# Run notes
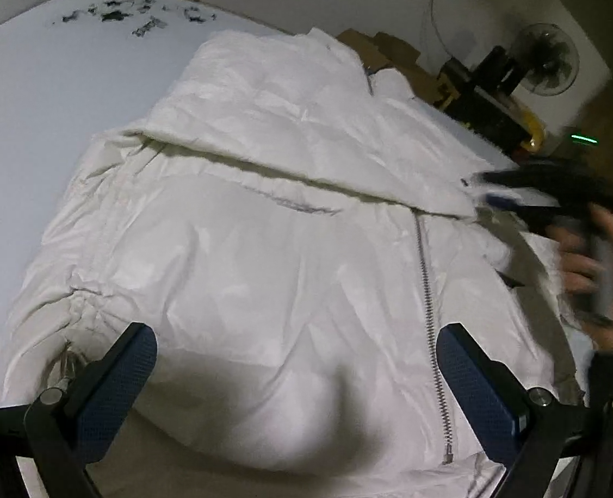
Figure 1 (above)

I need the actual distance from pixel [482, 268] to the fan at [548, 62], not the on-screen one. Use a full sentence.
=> distance from pixel [482, 268] to the fan at [548, 62] is roughly 182.4cm
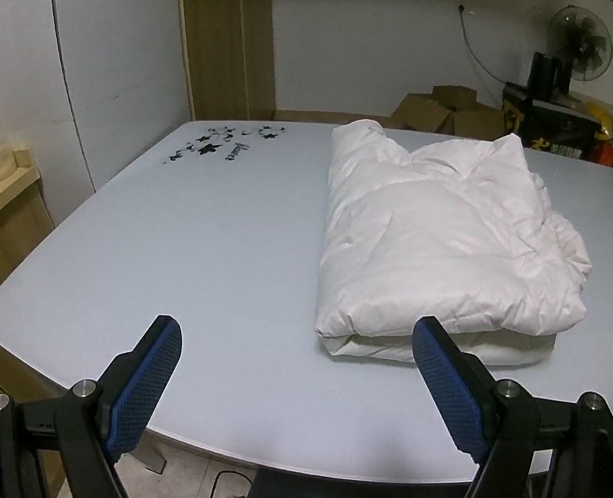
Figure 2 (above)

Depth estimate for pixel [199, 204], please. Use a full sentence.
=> From the lens, pixel [199, 204] is about 55.1cm away.
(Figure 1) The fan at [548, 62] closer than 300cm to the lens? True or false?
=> true
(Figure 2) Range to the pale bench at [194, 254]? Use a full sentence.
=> The camera is separated from the pale bench at [194, 254] by 45.5cm.
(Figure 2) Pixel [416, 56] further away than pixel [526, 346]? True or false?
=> true
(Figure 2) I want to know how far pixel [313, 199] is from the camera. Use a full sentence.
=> The z-distance from the camera to pixel [313, 199] is 56.0cm.
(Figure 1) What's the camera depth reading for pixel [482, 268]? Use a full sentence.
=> Pixel [482, 268] has a depth from the camera of 32.5cm.
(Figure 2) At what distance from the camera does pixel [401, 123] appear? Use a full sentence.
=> The range from the camera to pixel [401, 123] is 164.6cm.
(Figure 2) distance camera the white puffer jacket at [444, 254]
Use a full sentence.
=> The white puffer jacket at [444, 254] has a depth from the camera of 29.9cm.
